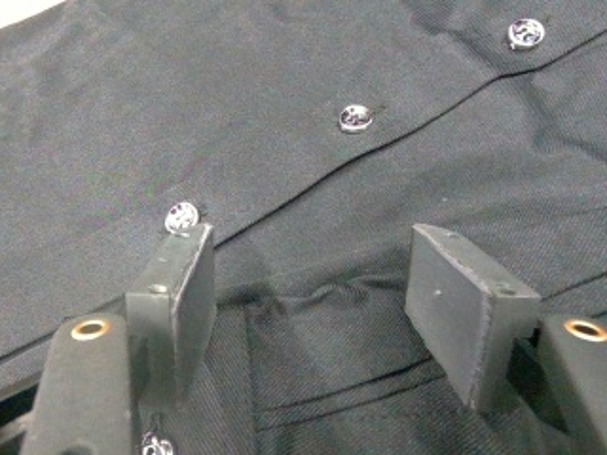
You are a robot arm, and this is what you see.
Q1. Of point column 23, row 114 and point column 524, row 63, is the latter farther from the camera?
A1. Nope

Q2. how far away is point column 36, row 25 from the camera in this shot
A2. Roughly 8.1 in

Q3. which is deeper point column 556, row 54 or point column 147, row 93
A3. Point column 147, row 93

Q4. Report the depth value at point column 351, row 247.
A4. Roughly 4.6 in

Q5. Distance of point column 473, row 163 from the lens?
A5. Roughly 4.8 in

